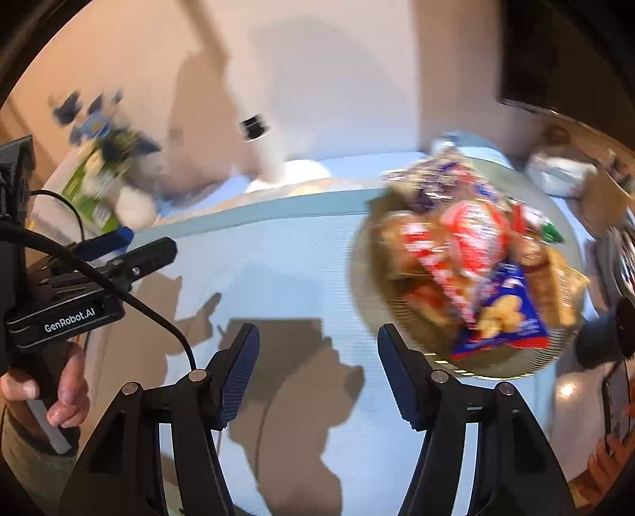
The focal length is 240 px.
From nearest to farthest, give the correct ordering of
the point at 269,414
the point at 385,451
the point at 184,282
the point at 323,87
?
1. the point at 385,451
2. the point at 269,414
3. the point at 323,87
4. the point at 184,282

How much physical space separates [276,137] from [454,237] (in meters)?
0.360

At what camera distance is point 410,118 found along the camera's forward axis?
336 millimetres

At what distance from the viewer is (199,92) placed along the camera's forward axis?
30.9cm

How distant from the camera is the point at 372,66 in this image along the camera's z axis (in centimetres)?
26.5

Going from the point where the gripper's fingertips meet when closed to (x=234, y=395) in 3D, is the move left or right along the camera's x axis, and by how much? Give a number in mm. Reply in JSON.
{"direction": "left", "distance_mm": 30}

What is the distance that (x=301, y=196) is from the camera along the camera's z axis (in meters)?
0.359

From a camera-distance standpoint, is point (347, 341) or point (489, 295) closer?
point (489, 295)

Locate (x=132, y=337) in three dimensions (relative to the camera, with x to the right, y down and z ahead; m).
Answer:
(-0.329, 0.134, 0.333)

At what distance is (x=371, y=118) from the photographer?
348mm

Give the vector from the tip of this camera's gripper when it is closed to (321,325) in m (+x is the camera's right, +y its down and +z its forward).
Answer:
(0.006, 0.034, 0.143)

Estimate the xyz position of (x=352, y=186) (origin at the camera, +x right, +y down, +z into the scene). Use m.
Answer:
(0.057, -0.119, 0.360)

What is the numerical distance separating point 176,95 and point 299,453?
0.567 m

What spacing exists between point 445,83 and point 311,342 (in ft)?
1.397

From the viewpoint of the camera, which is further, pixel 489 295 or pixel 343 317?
pixel 343 317

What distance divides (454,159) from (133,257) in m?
0.314

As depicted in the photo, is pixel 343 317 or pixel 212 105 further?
pixel 212 105

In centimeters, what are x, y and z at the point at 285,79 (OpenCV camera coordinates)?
(-4.5, -28.6, 29.7)

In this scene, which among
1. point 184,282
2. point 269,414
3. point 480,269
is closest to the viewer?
point 480,269

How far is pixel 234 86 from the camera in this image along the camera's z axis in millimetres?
254

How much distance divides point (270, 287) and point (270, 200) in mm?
147

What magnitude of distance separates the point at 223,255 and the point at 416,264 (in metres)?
0.283

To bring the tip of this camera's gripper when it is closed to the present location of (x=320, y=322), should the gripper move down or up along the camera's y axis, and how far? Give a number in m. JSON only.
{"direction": "down", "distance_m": 0.031}

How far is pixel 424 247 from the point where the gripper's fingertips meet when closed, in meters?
0.107

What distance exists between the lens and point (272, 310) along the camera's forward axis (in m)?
0.297

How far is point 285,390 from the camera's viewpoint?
0.802 ft

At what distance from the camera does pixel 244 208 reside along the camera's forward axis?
0.386 meters
